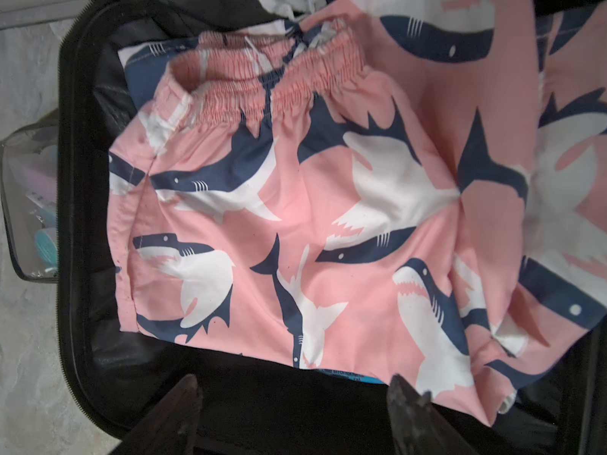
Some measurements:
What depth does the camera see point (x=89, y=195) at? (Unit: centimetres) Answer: 21.3 cm
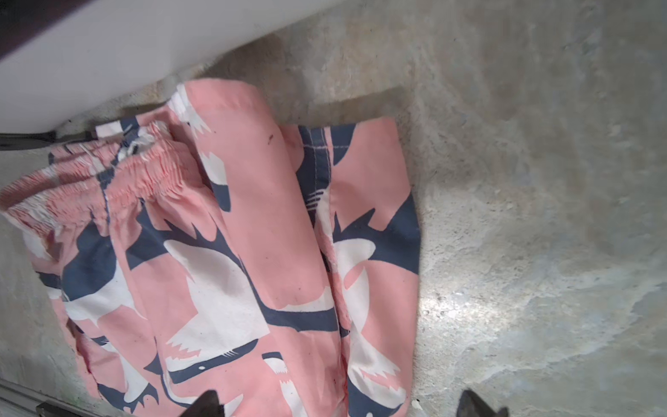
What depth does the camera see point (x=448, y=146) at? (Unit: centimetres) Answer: 14.3 cm
